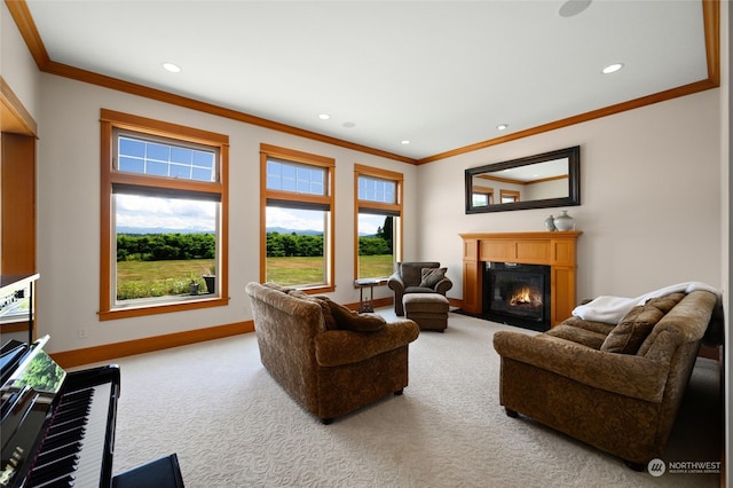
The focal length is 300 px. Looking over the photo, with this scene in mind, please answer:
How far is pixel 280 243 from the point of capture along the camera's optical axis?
15.2 feet

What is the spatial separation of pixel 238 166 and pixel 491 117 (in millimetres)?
3526

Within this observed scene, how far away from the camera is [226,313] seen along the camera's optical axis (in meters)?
3.98

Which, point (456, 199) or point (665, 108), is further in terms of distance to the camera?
point (456, 199)

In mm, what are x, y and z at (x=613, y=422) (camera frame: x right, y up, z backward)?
(1368, -987, -1671)

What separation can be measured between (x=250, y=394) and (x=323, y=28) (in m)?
3.04

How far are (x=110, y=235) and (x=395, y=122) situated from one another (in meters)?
3.76

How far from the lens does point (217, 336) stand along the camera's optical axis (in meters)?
3.90

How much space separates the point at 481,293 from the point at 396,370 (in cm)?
329

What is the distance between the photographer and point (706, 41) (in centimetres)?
253

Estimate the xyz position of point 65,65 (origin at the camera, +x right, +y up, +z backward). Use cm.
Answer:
(-293, 174, -294)

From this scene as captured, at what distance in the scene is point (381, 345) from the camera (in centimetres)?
224

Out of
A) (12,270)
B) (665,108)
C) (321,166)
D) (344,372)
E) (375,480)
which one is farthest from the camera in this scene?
(321,166)

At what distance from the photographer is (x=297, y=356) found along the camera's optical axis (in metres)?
2.19

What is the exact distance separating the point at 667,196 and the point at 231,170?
17.4ft

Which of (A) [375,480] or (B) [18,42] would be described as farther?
(B) [18,42]

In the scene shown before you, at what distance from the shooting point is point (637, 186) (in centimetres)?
369

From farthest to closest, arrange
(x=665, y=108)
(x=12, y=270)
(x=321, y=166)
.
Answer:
(x=321, y=166)
(x=665, y=108)
(x=12, y=270)

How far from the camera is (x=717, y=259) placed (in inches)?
126

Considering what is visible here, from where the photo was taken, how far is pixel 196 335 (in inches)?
147

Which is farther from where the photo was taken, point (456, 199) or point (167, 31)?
point (456, 199)

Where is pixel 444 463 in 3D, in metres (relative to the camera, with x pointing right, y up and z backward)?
(0.45, -1.25, -1.72)

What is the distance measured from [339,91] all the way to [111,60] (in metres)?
2.18
